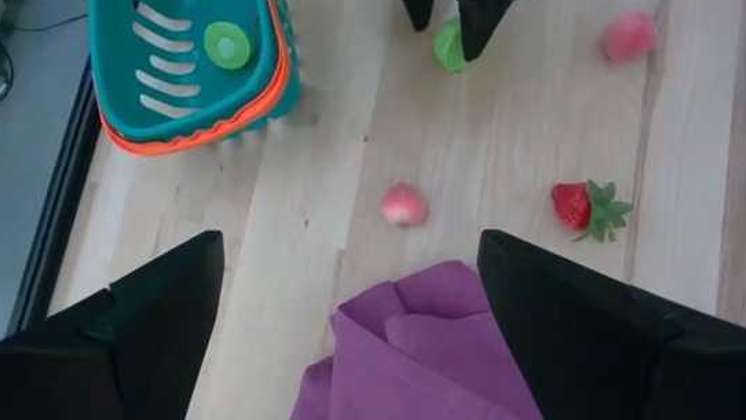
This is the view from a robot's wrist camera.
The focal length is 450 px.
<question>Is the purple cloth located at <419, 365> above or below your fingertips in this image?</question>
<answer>Below</answer>
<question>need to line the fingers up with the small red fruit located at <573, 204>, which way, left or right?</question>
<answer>right</answer>
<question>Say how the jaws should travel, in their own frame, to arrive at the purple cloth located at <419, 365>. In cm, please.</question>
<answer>right by 4.9, down by 13.2, forward by 10.5</answer>
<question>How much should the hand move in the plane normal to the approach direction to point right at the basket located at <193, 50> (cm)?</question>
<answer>left by 13.5, up by 2.2</answer>
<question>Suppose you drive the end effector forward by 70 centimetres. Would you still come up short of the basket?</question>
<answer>No</answer>
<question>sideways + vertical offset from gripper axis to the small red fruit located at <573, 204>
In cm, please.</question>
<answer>right by 15.2, down by 5.6</answer>
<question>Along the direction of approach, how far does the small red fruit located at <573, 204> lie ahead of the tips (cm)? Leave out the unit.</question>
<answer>15.9</answer>
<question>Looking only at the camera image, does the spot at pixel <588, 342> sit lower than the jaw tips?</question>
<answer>Yes</answer>
